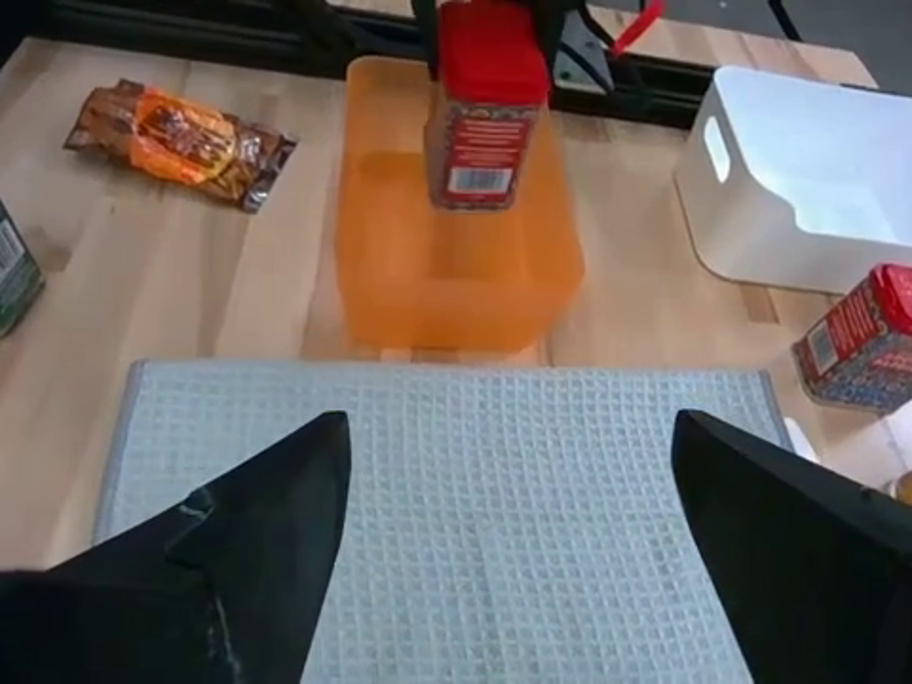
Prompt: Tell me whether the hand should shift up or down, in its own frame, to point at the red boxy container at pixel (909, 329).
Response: down

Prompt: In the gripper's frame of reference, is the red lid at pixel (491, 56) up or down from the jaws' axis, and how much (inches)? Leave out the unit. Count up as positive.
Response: 3.0

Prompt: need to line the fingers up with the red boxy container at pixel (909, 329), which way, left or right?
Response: right

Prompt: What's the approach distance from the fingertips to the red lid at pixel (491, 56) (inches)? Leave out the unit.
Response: 7.9

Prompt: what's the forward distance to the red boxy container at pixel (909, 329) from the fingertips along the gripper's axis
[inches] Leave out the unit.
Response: 8.2

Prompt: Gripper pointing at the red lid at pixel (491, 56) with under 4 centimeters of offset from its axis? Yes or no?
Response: No

